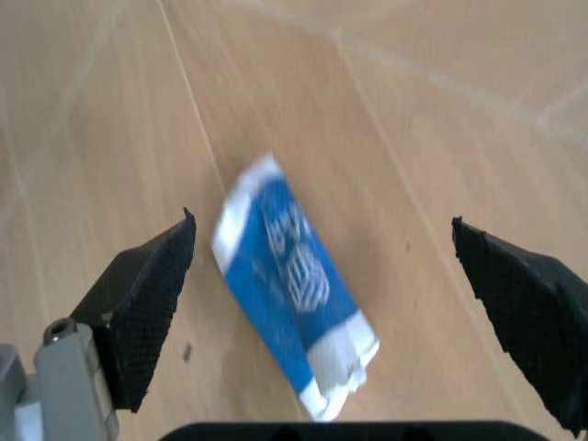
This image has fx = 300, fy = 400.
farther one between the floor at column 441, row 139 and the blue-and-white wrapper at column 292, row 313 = the floor
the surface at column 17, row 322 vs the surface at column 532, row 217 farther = the surface at column 532, row 217
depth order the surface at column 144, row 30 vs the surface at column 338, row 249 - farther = the surface at column 144, row 30
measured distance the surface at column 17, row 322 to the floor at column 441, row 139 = 368 mm
